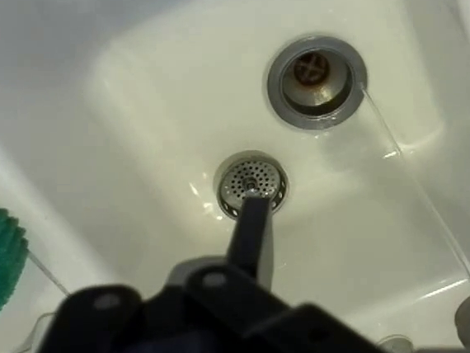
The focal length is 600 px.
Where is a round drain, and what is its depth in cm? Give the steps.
Pixel: (318, 76)
Endpoints: (271, 105), (362, 60)
Apparent size = sqrt((362 - 271)^2 + (105 - 60)^2) = 102 px
Real size ≈ 11.4 cm
Distance from the camera = focal length * real size / apparent size = 600 * 11.4 / 102 = 67.1 cm
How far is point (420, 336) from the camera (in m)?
0.610
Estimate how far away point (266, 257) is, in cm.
14.2
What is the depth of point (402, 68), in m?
0.688
